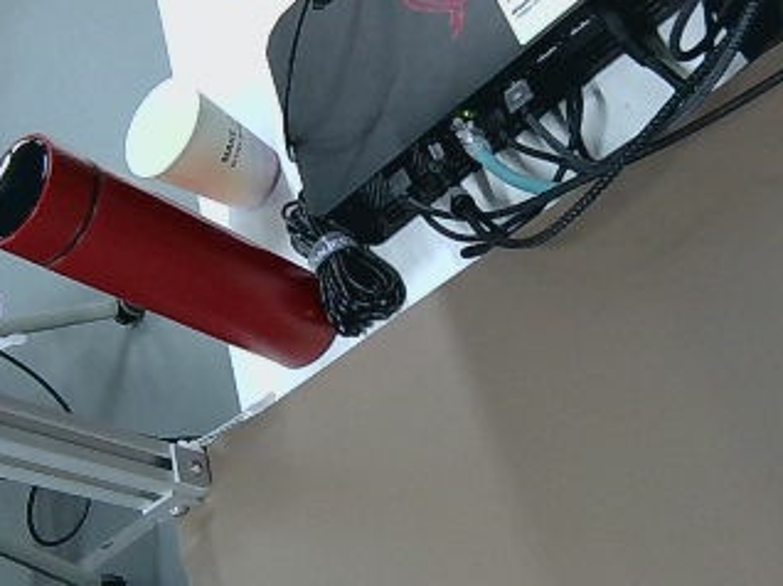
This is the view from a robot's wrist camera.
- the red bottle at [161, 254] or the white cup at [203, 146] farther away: the white cup
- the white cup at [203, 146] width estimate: 6.1 cm
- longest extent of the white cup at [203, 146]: 10.7 cm
